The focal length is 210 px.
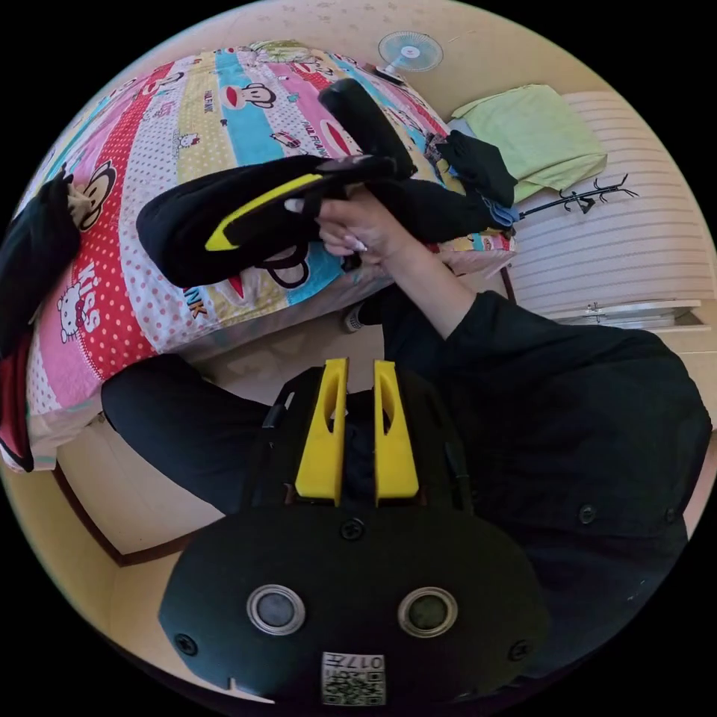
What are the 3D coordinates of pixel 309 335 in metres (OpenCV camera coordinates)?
(-0.264, -0.147, 1.014)

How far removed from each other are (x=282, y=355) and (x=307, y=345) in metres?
0.132

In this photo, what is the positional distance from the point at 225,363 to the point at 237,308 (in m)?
0.676

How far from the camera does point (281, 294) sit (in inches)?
13.52

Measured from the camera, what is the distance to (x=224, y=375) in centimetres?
82.7

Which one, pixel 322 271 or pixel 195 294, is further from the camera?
pixel 322 271

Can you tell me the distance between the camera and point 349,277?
1.334 ft

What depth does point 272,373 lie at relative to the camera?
3.065 ft

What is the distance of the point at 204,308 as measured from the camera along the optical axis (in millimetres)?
264

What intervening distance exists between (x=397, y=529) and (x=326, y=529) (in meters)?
0.019

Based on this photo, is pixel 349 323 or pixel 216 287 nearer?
pixel 216 287

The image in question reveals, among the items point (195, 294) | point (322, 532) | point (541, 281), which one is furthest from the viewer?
point (541, 281)

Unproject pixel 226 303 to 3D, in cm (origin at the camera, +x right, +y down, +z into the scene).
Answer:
(-21.6, -9.8, 28.4)

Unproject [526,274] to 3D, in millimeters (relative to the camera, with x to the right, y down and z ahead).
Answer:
(1630, -909, 1606)

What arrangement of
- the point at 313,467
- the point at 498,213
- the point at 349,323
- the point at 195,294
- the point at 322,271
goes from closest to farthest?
the point at 313,467, the point at 195,294, the point at 322,271, the point at 498,213, the point at 349,323

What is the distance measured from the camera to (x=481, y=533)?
0.139 ft

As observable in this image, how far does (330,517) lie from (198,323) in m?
0.353

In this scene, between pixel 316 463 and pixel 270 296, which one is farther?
pixel 270 296

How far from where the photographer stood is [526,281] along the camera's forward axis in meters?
1.631

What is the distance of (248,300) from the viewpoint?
306 mm

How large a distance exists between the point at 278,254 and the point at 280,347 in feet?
2.288

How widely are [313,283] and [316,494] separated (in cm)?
36.9

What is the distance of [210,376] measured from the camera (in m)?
0.795
